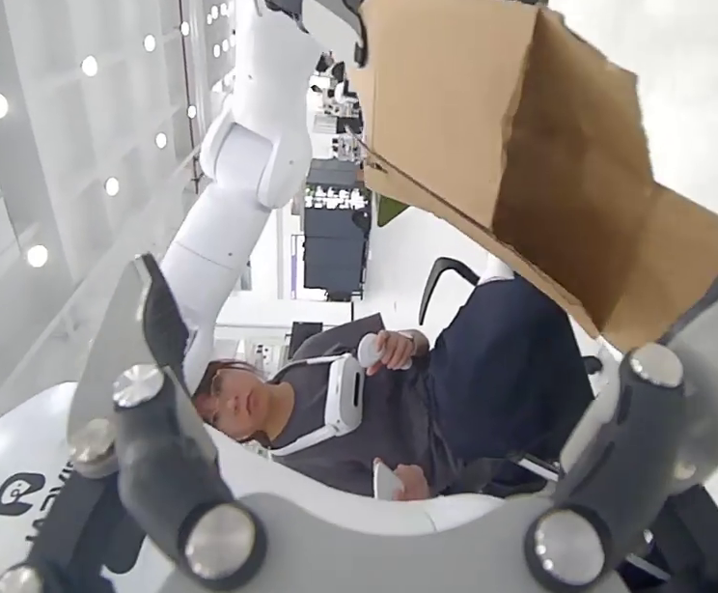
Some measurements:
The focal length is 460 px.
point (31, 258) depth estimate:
526.4 centimetres.
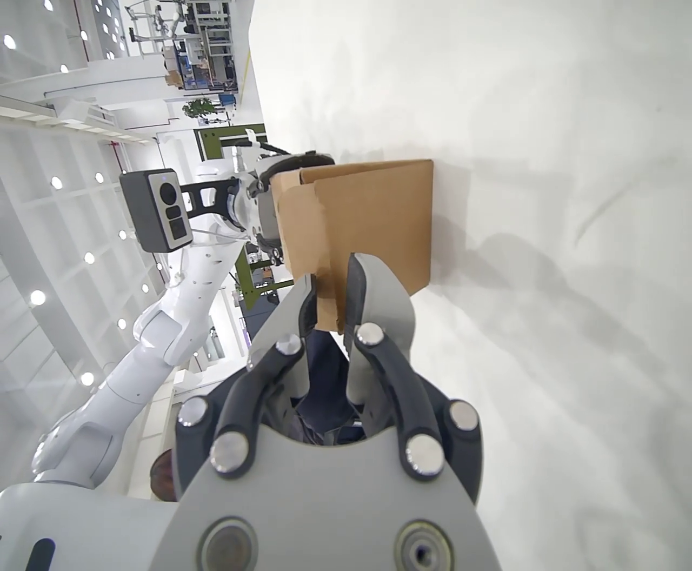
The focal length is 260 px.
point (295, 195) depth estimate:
13.0 centimetres.
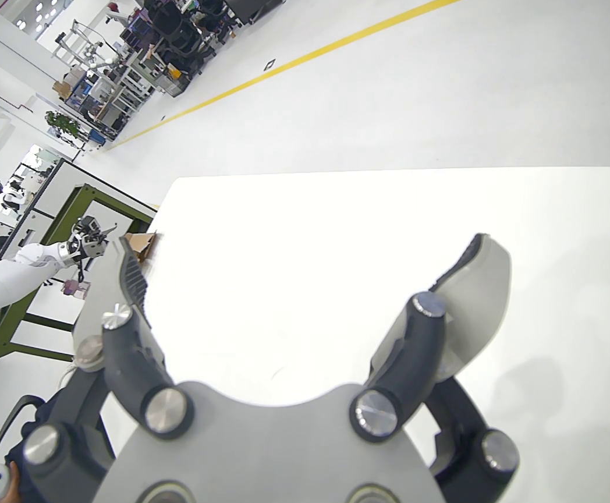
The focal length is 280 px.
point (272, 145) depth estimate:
181.7 centimetres.
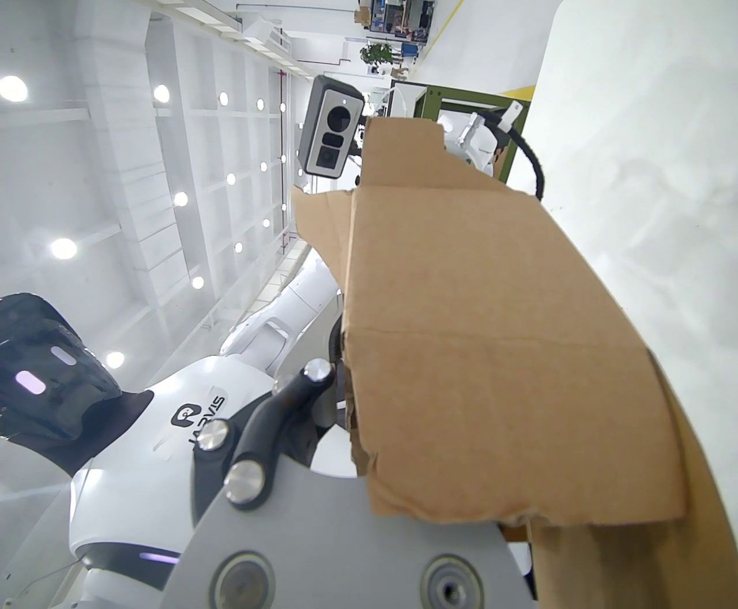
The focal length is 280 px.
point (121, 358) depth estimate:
405.3 centimetres.
